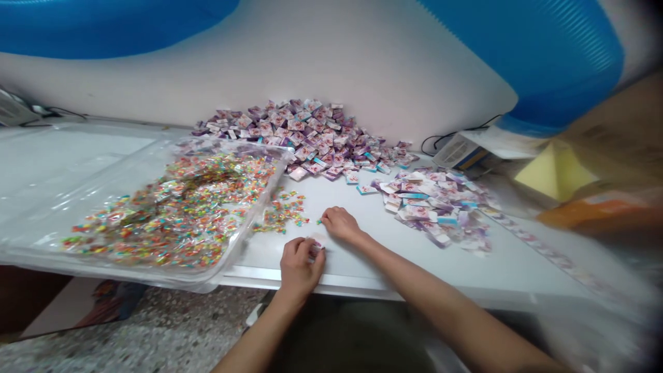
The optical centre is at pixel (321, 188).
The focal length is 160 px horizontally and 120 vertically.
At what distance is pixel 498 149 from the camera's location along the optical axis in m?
0.515

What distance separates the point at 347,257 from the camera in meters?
0.378

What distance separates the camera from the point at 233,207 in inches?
18.00

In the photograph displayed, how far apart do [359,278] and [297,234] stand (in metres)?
0.190

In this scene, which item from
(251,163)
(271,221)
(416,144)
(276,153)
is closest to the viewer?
(271,221)

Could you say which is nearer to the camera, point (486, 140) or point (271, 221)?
point (271, 221)

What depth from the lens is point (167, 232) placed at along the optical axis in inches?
13.99

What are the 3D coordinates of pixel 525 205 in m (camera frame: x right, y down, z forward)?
(0.718, 0.079, 0.579)

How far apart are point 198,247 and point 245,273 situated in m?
0.123

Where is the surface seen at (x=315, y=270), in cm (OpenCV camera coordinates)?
(-1.2, 19.7, 29.9)

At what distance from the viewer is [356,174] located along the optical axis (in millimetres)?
617

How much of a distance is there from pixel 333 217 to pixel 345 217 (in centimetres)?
2.9

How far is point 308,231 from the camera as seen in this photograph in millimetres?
430

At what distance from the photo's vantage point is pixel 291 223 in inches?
17.33

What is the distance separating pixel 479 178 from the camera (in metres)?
0.666

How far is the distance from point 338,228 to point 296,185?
25.5 cm

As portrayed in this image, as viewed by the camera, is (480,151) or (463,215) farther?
(480,151)

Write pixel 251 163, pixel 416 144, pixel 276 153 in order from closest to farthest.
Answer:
1. pixel 251 163
2. pixel 276 153
3. pixel 416 144

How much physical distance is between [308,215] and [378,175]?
33.5cm

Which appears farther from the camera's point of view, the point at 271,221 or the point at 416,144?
the point at 416,144

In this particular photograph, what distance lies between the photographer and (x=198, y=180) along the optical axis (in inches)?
18.46

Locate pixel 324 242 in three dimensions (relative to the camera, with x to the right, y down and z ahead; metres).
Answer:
(0.005, 0.175, 0.404)

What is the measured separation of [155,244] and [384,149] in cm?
79.0
